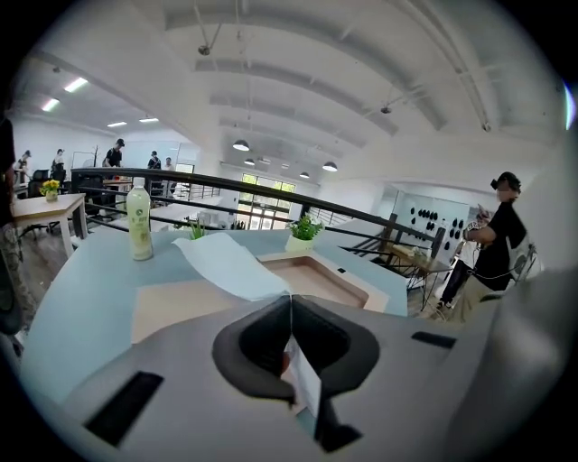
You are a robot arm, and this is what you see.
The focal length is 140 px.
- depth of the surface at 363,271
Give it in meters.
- ~0.58 m
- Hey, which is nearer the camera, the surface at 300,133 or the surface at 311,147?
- The surface at 300,133
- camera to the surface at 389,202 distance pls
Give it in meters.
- ~4.82 m
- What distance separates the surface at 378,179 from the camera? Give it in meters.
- ~3.71 m
